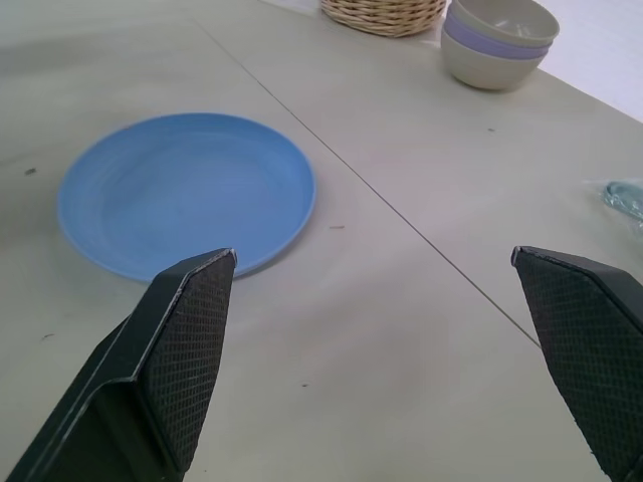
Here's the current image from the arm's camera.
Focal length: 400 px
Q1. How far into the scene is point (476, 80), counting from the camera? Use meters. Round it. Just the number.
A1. 0.51

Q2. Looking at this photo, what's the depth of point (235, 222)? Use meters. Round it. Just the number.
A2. 0.32

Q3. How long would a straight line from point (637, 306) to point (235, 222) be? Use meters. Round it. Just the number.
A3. 0.28

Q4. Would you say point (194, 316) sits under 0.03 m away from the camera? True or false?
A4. False

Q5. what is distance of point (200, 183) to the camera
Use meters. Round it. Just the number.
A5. 0.34

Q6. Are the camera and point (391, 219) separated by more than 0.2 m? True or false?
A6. True

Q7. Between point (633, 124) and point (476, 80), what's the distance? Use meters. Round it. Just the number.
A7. 0.21

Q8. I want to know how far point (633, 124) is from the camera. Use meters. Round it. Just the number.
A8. 0.51

